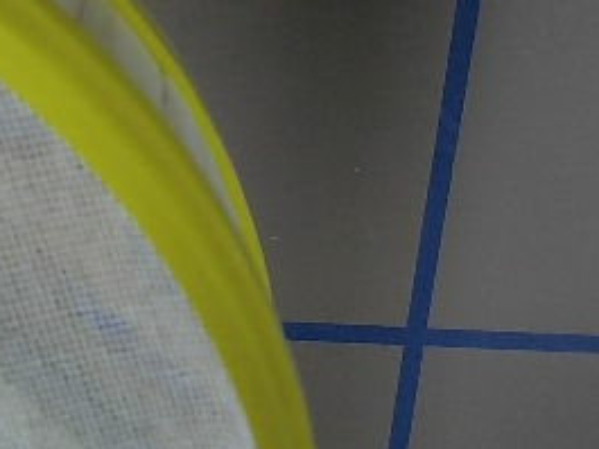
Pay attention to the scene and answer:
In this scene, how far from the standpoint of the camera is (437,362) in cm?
52.6

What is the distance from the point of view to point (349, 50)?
1.496 feet

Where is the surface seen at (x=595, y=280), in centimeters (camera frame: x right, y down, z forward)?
(14.1, 2.6, 51.4)

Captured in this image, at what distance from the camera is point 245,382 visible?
123 mm

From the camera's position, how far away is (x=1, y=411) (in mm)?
173

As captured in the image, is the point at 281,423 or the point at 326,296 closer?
the point at 281,423

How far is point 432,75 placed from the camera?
46.4 cm

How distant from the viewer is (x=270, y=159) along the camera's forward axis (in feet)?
1.56

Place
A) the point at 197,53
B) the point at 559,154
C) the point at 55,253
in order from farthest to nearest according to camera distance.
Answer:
1. the point at 559,154
2. the point at 197,53
3. the point at 55,253

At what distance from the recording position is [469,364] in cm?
52.9

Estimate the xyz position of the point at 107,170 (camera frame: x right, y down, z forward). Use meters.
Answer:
(-0.020, -0.006, 0.108)

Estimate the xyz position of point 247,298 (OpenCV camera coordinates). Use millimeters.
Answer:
(-6, 8, 120)

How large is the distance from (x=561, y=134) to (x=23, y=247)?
1.207ft

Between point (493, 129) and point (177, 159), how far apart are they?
1.252 feet

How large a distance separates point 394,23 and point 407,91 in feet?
0.10

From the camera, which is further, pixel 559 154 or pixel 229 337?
pixel 559 154

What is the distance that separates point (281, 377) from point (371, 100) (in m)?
0.35

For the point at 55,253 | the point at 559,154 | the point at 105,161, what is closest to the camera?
the point at 105,161

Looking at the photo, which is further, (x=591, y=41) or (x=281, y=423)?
(x=591, y=41)

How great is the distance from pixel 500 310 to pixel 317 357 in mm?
91

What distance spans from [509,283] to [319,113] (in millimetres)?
127

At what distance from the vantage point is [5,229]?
0.15 m

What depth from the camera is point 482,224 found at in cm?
49.7
